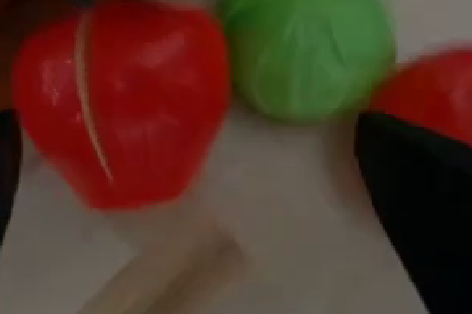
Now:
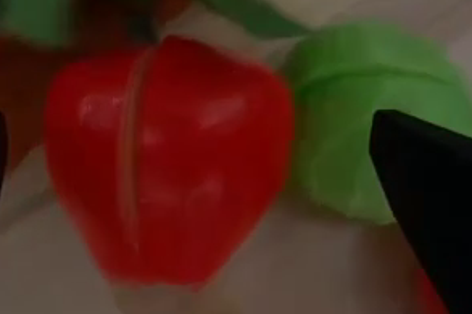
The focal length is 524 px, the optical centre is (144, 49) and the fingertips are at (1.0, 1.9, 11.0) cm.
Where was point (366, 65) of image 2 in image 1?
out of view
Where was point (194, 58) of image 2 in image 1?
[127, 13]
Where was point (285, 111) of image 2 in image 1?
[218, 42]
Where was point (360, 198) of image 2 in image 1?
[297, 100]
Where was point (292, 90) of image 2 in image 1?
[221, 23]
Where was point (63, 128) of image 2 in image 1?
[30, 93]
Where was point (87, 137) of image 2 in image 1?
[52, 97]
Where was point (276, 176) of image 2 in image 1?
[220, 98]
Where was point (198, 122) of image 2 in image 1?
[143, 66]
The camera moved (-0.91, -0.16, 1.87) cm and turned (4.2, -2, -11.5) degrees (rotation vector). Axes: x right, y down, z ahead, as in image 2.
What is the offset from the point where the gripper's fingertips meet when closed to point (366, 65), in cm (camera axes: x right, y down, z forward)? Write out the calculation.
Match in image 1: out of view, so can't triangulate
Estimated depth ≈ 12.6 cm
Right of the camera = (x − centre x) × depth / focal length = (366 − 144) × 12.6 / 524 = 5.3 cm
Down from the camera = (y − centre y) × depth / focal length = (65 − 49) × 12.6 / 524 = 0.4 cm
Offset = (right, down, depth) − fingertips = (5.3, 0.4, 12.6) − (1.0, 1.9, 11.0) = (4.3, -1.5, 1.6) cm
Between the fingers? no
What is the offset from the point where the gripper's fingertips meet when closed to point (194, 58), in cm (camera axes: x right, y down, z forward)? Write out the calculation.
Match in image 1: (127, 13)
Lens distortion: small
With the camera's turn undone = (127, 13) rotated by (-4.2, 2, 11.5) degrees = (149, 50)
Shift in x = 149 − 194 = -45 px
Pixels from centre = 149 − 144 = 5 px
Depth = (focal length × move right − pixels from centre × move ahead) / shift = (524 × (-0.91) − 5 × 1.87) / (-45) = (-476.84 − 9.35) / (-45) = -486.19 / (-45) = 10.8 cm
Right of the camera = (x − centre x) × depth / focal length = (194 − 144) × 10.8 / 524 = 1.0 cm
Down from the camera = (y − centre y) × depth / focal length = (58 − 49) × 10.8 / 524 = 0.2 cm
Offset = (right, down, depth) − fingertips = (1.0, 0.2, 10.8) − (1.0, 1.9, 11.0) = (0.0, -1.7, -0.2) cm
Between the fingers? maybe
